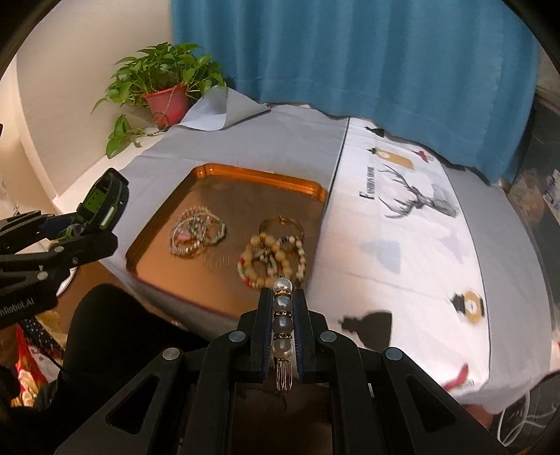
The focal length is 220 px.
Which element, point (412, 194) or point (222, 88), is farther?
point (222, 88)

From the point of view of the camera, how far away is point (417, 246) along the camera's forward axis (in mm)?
293

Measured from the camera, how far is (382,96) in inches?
19.78

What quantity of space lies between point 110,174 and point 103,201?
0.03 meters

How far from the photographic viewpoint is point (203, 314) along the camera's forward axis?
0.736 feet

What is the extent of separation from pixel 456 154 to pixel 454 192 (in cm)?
15.7

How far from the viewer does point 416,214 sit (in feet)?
1.12

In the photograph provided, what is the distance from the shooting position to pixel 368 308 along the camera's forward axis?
0.757ft

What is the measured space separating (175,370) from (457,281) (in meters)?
0.37

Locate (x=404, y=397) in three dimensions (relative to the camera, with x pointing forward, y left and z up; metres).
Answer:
(0.041, -0.035, -0.045)

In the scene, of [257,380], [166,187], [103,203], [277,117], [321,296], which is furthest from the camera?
[277,117]

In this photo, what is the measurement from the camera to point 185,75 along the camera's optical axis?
38.5 centimetres

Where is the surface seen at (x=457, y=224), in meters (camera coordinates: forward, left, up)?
(0.333, -0.366, 0.026)

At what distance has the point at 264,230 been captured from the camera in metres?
0.30

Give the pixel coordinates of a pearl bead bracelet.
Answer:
(282, 322)

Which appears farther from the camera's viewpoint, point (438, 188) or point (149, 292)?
point (438, 188)

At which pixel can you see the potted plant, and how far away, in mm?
[165,95], 456 mm

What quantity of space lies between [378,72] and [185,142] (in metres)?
0.60

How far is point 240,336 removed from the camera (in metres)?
0.07
